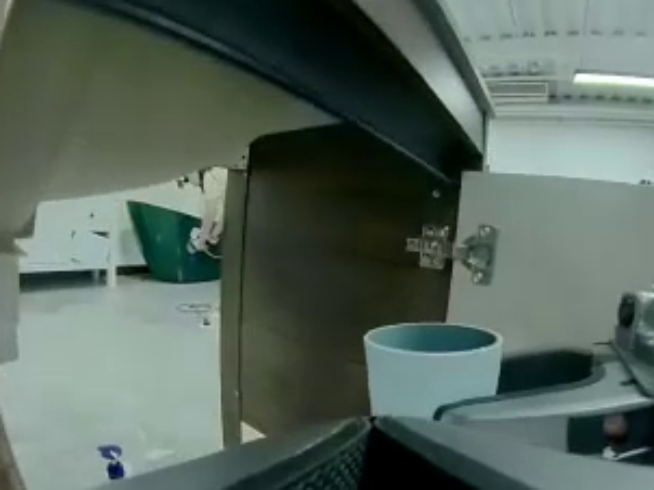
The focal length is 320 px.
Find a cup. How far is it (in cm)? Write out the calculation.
Position in the image: (423, 367)
Opposite edges: (369, 370), (499, 370)
Size in the image = 499 - 369 = 130 px
Physical size ~ 7.1 cm
Distance = focal length * physical size / size in the image = 320 * 7.1 / 130 = 17.5 cm
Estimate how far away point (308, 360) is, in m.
0.506
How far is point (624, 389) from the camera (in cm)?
12.0
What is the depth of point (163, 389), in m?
1.025
